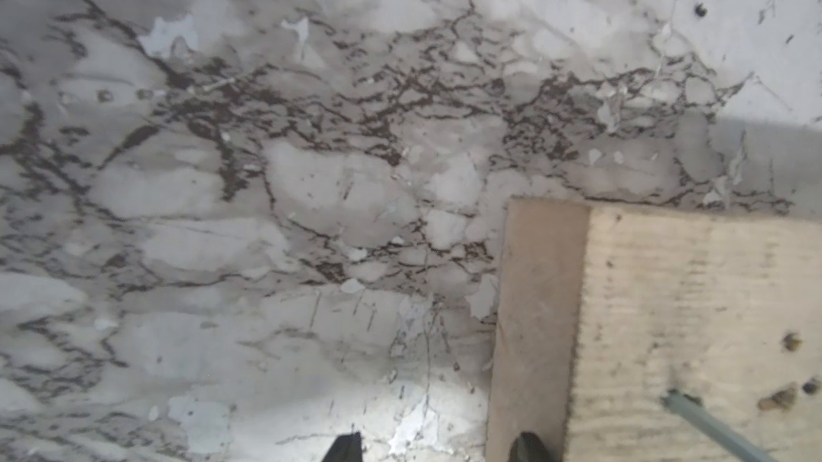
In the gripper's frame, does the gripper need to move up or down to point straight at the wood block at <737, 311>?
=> Shift up.
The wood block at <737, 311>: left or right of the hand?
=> I'm going with right.
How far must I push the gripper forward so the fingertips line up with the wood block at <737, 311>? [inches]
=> Roughly 0.5 in.
